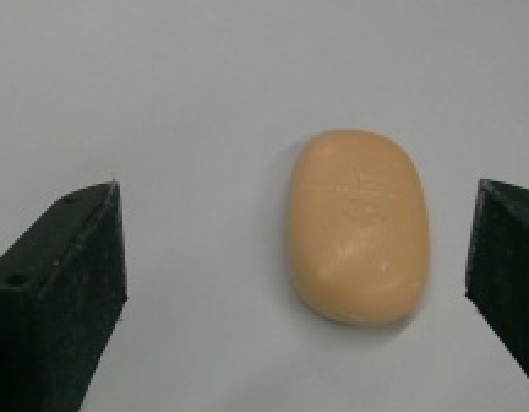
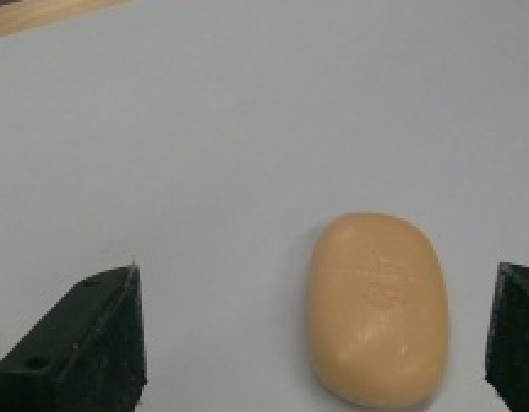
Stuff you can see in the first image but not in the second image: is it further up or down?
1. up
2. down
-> 2.
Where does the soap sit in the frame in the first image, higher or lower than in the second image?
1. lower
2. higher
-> 2.
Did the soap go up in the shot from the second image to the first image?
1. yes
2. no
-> 1.
